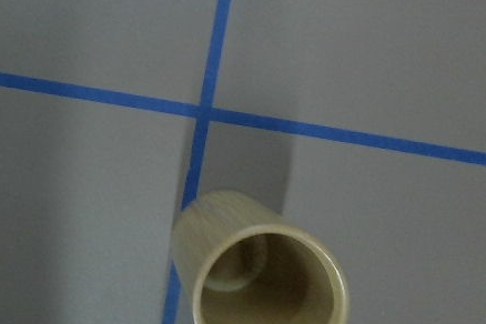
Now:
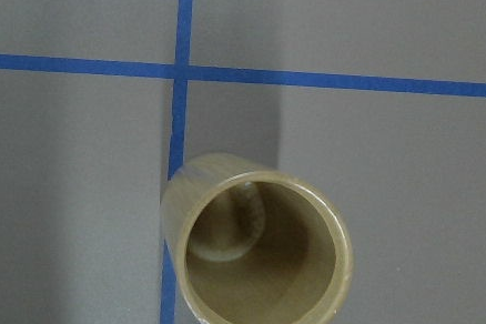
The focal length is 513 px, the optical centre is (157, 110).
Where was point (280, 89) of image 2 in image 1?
[293, 137]
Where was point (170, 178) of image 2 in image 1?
[183, 209]
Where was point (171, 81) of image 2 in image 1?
[194, 120]
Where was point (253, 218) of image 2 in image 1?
[256, 254]
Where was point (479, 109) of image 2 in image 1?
[473, 175]
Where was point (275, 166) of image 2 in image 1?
[282, 209]
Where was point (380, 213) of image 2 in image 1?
[372, 262]
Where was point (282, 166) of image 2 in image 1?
[288, 209]
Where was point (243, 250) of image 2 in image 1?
[243, 282]
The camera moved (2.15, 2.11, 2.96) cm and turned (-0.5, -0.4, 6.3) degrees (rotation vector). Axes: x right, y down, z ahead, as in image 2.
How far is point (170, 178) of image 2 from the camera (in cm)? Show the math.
In image 1: (183, 209)
Lens distortion: small
Corrected for the turn = (183, 209) rotated by (0.5, 0.4, -6.3) degrees = (197, 201)
Shift in x = 197 − 170 = 27 px
Pixels from centre = 197 − 157 = 40 px
Depth = (focal length × move right − pixels from centre × move ahead) ÷ shift = (513 × 2.15 − 40 × 2.96) ÷ 27 = (1102.95 − 118.4) ÷ 27 = 984.55 ÷ 27 = 36.5 cm
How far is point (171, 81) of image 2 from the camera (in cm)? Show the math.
In image 1: (194, 120)
Lens distortion: small
Corrected for the turn = (194, 120) rotated by (0.5, 0.4, -6.3) degrees = (198, 111)
Shift in y = 111 − 81 = 30 px
Pixels from centre = 111 − 110 = 1 px
Depth = (focal length × move down − pixels from centre × move ahead) ÷ shift = (513 × 2.11 − 1 × 2.96) ÷ 30 = (1082.43 − 2.96) ÷ 30 = 1079.47 ÷ 30 = 36.0 cm
